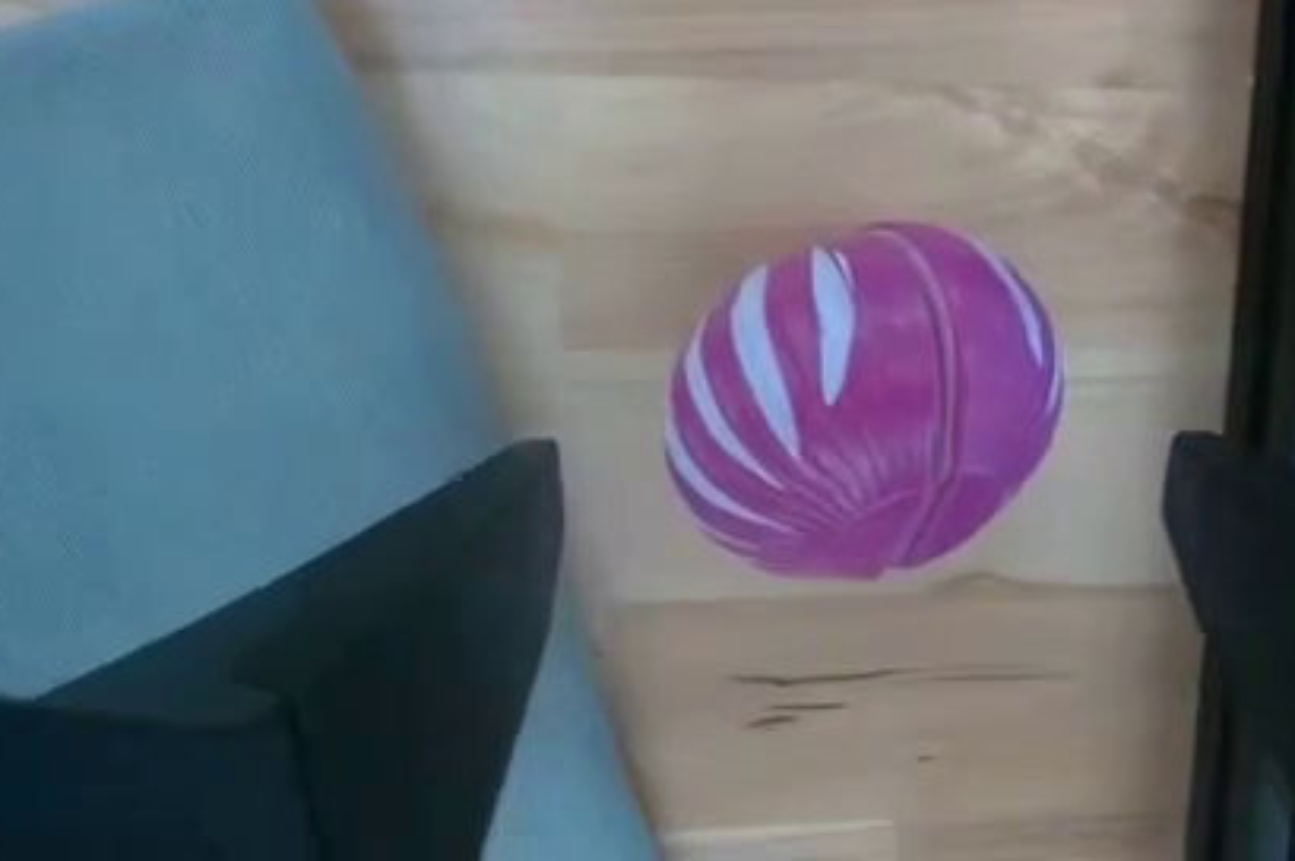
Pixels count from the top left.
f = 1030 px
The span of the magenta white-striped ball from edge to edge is 53 mm.
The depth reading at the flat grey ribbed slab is 134 mm.
